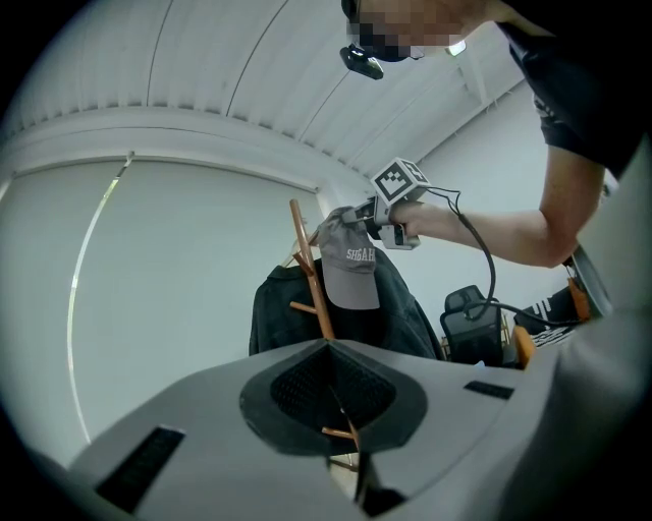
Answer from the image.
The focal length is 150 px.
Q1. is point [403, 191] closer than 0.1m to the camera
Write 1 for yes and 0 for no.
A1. 0

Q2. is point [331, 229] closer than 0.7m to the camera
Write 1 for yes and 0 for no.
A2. 1

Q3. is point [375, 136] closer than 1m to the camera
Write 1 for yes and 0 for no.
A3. 0

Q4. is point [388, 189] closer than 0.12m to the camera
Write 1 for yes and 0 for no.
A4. 0

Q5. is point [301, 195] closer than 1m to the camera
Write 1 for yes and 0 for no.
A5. 0

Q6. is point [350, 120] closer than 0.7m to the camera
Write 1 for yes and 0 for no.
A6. 0

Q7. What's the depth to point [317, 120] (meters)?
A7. 1.20

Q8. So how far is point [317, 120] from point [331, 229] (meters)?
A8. 1.57

